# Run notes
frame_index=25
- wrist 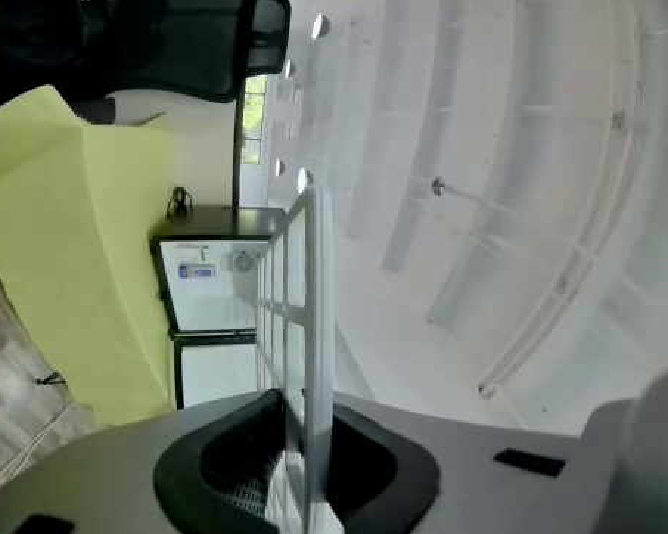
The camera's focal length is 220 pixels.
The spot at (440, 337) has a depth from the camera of 8.9 feet.
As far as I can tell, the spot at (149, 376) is 1.7 feet from the camera.
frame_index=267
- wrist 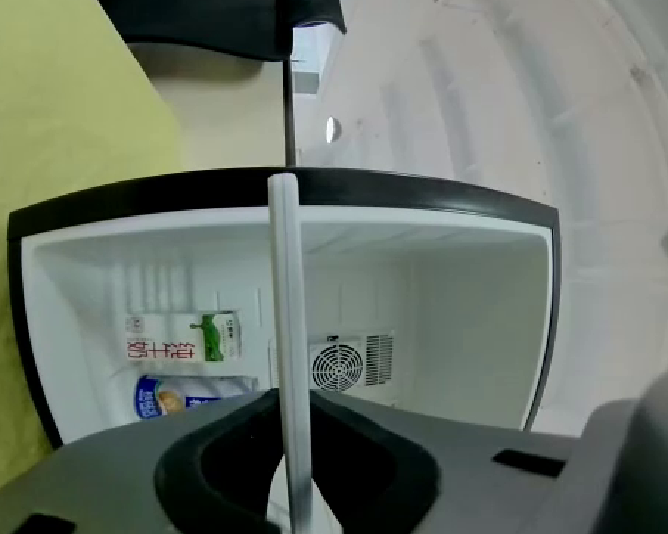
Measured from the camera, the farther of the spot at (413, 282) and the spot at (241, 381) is the spot at (413, 282).
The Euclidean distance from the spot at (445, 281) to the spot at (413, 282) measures 0.2 feet.
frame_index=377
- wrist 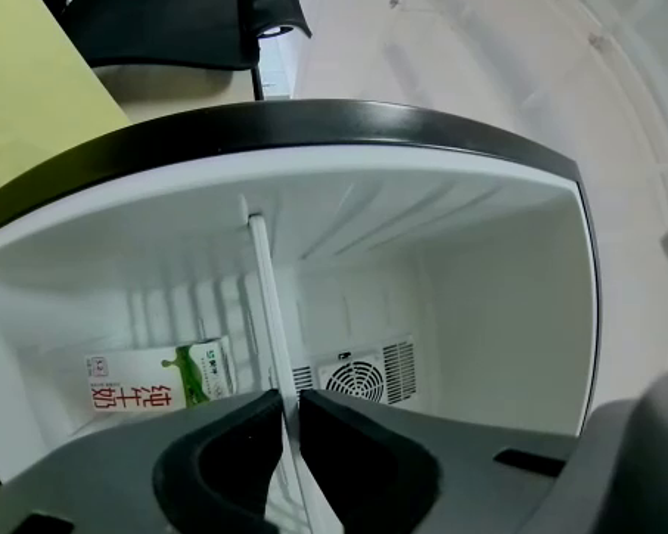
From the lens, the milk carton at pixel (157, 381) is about 0.4 feet away.
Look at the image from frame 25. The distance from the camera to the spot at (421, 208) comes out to 10.3 feet.
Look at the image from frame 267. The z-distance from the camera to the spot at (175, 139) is 1.2 feet.
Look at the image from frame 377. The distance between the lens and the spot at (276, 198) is 0.3 feet.
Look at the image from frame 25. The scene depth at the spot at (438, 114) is 8.7 feet.
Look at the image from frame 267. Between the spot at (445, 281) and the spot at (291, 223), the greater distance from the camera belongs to the spot at (445, 281).
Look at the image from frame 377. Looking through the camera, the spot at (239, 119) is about 0.2 feet away.
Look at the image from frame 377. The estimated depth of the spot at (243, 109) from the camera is 0.2 feet.
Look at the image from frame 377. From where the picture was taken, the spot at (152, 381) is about 0.4 feet away.
